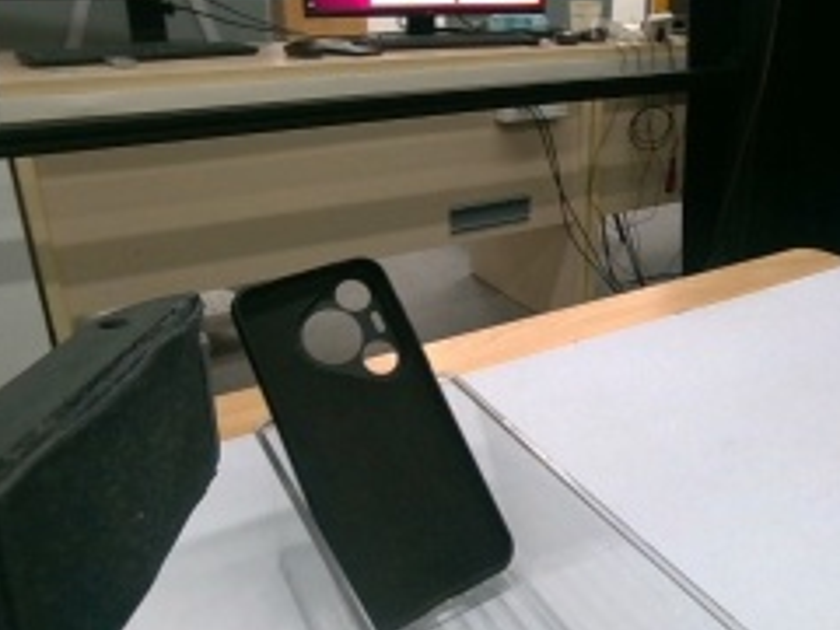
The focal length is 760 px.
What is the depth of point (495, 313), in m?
2.17
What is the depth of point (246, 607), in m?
0.33
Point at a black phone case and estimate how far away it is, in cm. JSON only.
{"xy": [397, 495], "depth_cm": 34.3}
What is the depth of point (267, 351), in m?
0.35
